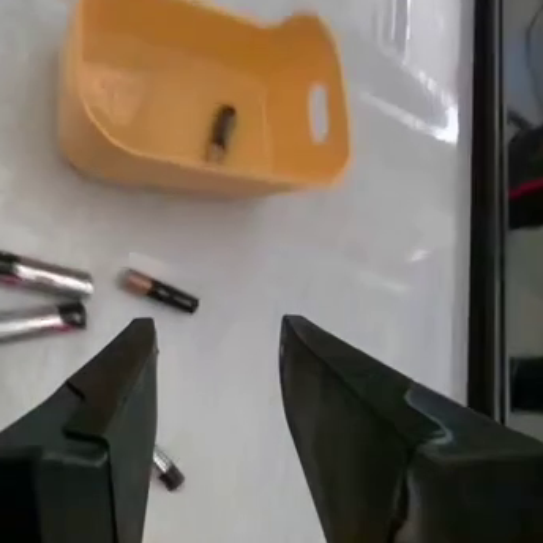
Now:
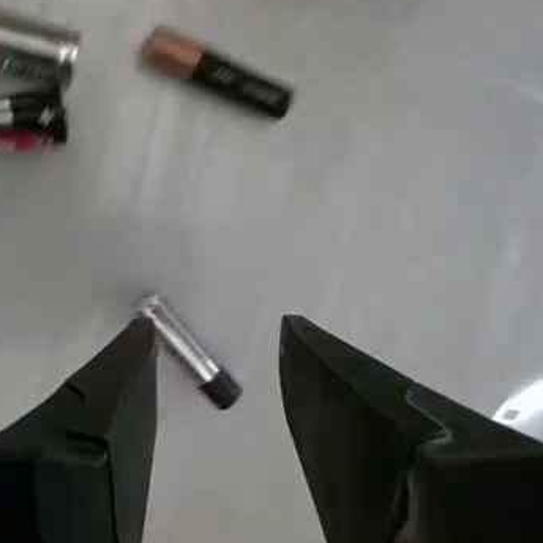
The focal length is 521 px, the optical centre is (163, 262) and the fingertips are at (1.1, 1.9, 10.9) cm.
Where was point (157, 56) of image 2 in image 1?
[130, 284]
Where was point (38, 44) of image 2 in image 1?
[73, 281]
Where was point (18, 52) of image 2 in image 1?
[64, 285]
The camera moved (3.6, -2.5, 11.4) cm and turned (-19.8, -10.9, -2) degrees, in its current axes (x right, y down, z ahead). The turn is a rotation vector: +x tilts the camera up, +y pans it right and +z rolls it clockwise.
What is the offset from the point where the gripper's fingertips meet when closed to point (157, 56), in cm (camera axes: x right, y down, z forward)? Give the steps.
Match in image 1: (130, 284)
Lens distortion: small
With the camera's turn undone = (130, 284) rotated by (19.8, 10.9, 2) degrees = (234, 98)
Parallax in x = 234 - 157 = 77 px
Pixels from centre = 234 - 163 = 71 px
Depth = (focal length · move right - pixels from centre · move ahead) / parallax = (521 · 3.6 - 71 · 11.4) / 77 = (1875.6 - 809.4) / 77 = 1066.2 / 77 = 13.8 cm
Right of the camera = (x - centre x) · depth / focal length = (157 - 163) · 13.8 / 521 = -0.2 cm
Down from the camera = (y - centre y) · depth / focal length = (56 - 262) · 13.8 / 521 = -5.5 cm
Offset = (right, down, depth) - fingertips = (-0.2, -5.5, 13.8) - (1.1, 1.9, 10.9) = (-1.3, -7.4, 2.9) cm
Would the fingertips close on that exact spot? no
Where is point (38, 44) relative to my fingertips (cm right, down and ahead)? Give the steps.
Match in image 1: (73, 281)
Lens distortion: small
With the camera's turn undone = (73, 281) rotated by (19.8, 10.9, 2) degrees = (175, 95)
Parallax in x = 175 - 38 = 137 px
Pixels from centre = 175 - 163 = 12 px
Depth = (focal length · move right - pixels from centre · move ahead) / parallax = (521 · 3.6 - 12 · 11.4) / 137 = (1875.6 - 136.8) / 137 = 1738.8 / 137 = 12.7 cm
Right of the camera = (x - centre x) · depth / focal length = (38 - 163) · 12.7 / 521 = -3.0 cm
Down from the camera = (y - centre y) · depth / focal length = (44 - 262) · 12.7 / 521 = -5.3 cm
Offset = (right, down, depth) - fingertips = (-3.0, -5.3, 12.7) - (1.1, 1.9, 10.9) = (-4.1, -7.2, 1.8) cm
Would the fingertips close on that exact spot? no
